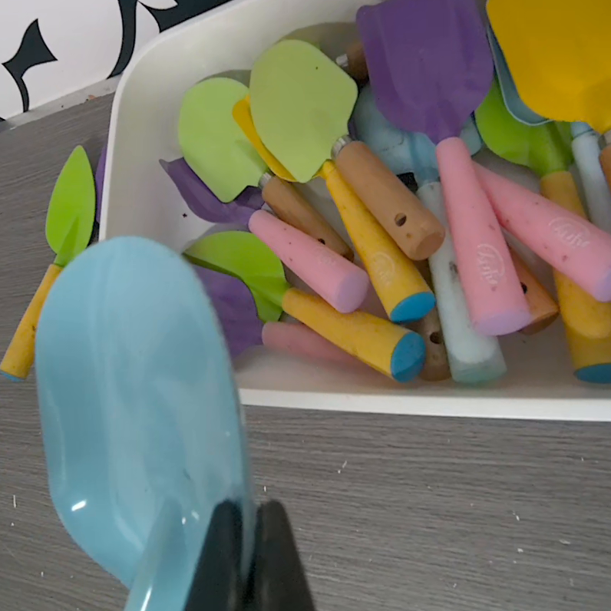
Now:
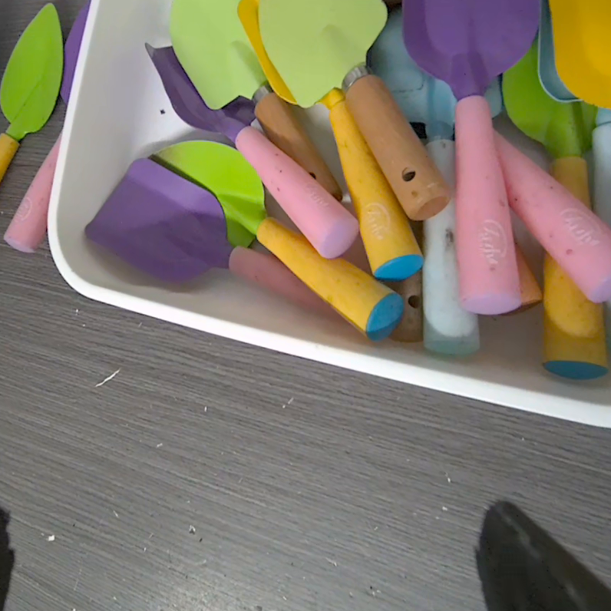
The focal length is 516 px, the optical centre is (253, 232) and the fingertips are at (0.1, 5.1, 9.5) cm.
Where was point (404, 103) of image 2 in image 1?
[390, 158]
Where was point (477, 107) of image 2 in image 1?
[454, 147]
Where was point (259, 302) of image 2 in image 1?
[295, 370]
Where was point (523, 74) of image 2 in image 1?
[493, 110]
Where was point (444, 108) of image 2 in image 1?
[427, 155]
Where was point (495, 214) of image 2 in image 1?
[487, 238]
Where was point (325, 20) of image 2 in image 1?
[308, 105]
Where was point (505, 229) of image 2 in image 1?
[499, 249]
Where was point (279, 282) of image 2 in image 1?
[310, 347]
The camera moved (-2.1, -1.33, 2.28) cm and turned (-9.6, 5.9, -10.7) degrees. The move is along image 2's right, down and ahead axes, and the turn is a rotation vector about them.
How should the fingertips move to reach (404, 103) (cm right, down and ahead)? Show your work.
Same point in image 1: (390, 158)
Lens distortion: small
Without the rotation = (390, 158) rotated by (9.6, -5.9, 10.7) degrees = (358, 93)
Shift in x = 358 − 404 = -46 px
Pixels from centre = 358 − 253 = 105 px
Depth = (focal length × move right − pixels from centre × move ahead) / shift = (516 × (-2.1) − 105 × 2.28) / (-46) = (-1083.6 − 239.4) / (-46) = -1323 / (-46) = 28.8 cm
Right of the camera ≈ 8.5 cm
Down from the camera ≈ -6.7 cm
From the fingertips = (right, down, depth) − fingertips = (8.5, -6.7, 28.8) − (0.1, 5.1, 9.5) = (8.4, -11.8, 19.3) cm
If I closed now, would that point be between the fingertips? no
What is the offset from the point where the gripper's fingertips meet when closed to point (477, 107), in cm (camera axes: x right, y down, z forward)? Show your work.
Same point in image 1: (454, 147)
Lens distortion: small
Without the rotation = (454, 147) rotated by (9.6, -5.9, 10.7) degrees = (421, 95)
Shift in x = 421 − 477 = -56 px
Pixels from centre = 421 − 253 = 168 px
Depth = (focal length × move right − pixels from centre × move ahead) / shift = (516 × (-2.1) − 168 × 2.28) / (-56) = (-1083.6 − 383.04) / (-56) = -1466.64 / (-56) = 26.2 cm
Right of the camera ≈ 11.4 cm
Down from the camera ≈ -5.9 cm
From the fingertips = (right, down, depth) − fingertips = (11.4, -5.9, 26.2) − (0.1, 5.1, 9.5) = (11.3, -11.0, 16.7) cm
If I closed now, would that point be between the fingertips? no
